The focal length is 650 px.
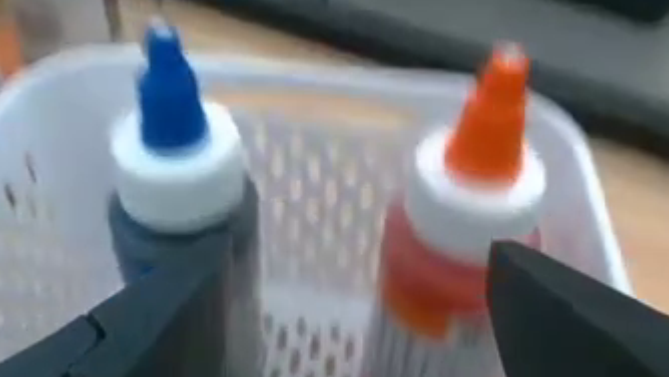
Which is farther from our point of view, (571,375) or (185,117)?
(185,117)

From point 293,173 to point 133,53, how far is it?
0.186ft

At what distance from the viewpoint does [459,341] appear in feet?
0.487

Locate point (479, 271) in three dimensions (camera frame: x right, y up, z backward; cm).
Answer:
(3.0, -1.7, -13.5)

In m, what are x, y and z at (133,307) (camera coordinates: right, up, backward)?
(-0.024, -0.014, -0.078)

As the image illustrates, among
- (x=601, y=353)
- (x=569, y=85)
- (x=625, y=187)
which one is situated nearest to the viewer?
(x=601, y=353)

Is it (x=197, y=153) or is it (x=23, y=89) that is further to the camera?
(x=23, y=89)

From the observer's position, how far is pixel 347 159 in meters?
0.185

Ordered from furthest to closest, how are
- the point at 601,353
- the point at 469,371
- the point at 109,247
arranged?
the point at 109,247, the point at 469,371, the point at 601,353

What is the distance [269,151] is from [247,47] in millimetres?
173

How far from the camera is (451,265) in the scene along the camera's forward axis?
136mm

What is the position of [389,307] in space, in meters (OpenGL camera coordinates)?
(0.013, -0.028, -0.154)

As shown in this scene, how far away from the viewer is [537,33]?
6.579ft

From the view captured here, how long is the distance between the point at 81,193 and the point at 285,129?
6.3 centimetres

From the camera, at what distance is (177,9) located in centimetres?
37.3

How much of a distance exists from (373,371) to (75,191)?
9.8 centimetres

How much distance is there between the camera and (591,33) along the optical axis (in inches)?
79.34

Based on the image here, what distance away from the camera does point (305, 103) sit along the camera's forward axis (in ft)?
0.576

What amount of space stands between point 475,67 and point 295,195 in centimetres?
15.8

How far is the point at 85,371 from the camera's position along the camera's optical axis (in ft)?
0.206

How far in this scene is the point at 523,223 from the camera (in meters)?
0.130

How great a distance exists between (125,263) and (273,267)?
0.294ft

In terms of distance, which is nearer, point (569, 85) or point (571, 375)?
point (571, 375)
